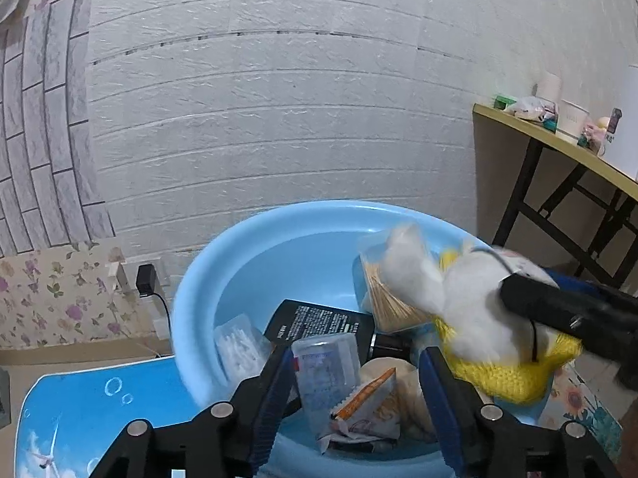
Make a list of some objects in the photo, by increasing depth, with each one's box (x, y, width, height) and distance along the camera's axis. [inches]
1. orange white snack packet: [331, 367, 69, 76], 5.5 in
2. clear plastic box: [291, 333, 69, 105], 6.1 in
3. clear plastic box: [214, 314, 58, 82], 6.6 in
4. paper cup: [556, 99, 33, 44], 16.9 in
5. paper cup: [536, 71, 25, 32], 22.6 in
6. black power adapter: [136, 263, 36, 69], 23.0 in

